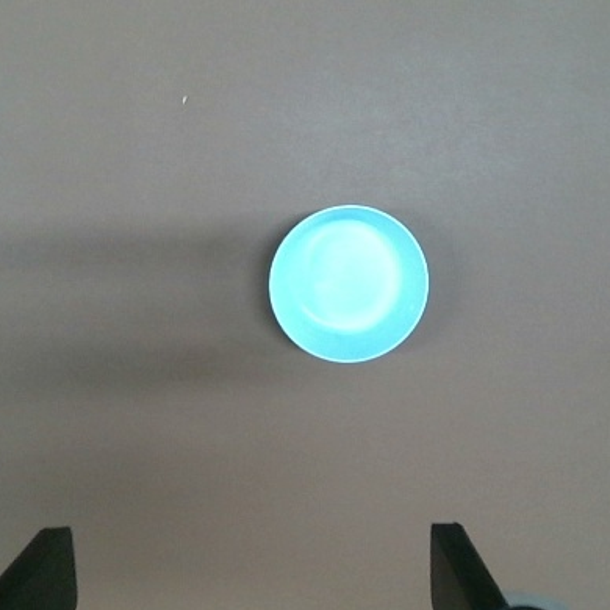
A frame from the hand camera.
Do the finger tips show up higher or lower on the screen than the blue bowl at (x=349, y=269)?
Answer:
lower
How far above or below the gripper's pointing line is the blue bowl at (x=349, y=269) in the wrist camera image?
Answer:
up 5.8 centimeters
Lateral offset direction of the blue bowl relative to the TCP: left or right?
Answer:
right
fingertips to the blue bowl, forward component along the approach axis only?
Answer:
33.6 centimeters
